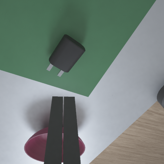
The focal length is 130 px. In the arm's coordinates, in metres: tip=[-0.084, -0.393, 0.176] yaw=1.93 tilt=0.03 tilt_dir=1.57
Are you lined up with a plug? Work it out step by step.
Plug: at (66, 54)
Going straight down, the gripper lands at: (62, 64)
Offset right in the image ~ 0.005 m
Offset up in the image ~ 0.016 m
Image right, in the arm's axes = (cos(yaw), sin(yaw)) = (cos(1.93), sin(1.93)) = (-0.352, 0.936)
Image up, in the arm's axes = (-sin(yaw), cos(yaw)) = (-0.936, -0.352)
Move = offset right * image right + offset up * image up = 0.005 * (-0.352, 0.936) + 0.016 * (-0.936, -0.352) = (-0.017, -0.001) m
New position = tip + move = (-0.084, -0.393) + (-0.017, -0.001) = (-0.101, -0.394) m
Distance to move = sqrt((-0.017)**2 + (-0.001)**2) = 0.017 m
Lined up (within 0.02 m)? 0.017 < 0.02, so yes
